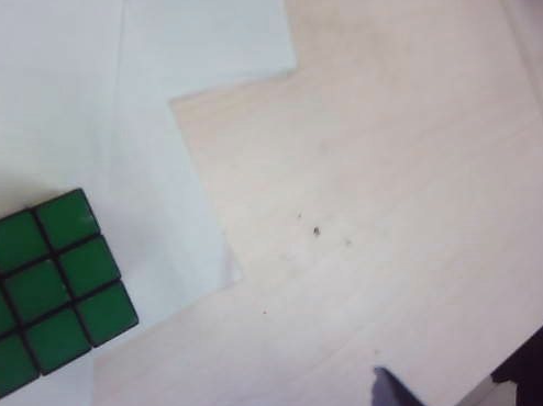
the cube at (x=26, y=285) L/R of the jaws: left
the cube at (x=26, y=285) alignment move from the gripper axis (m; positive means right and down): -0.06, 0.04
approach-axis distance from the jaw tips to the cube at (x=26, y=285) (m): 0.07
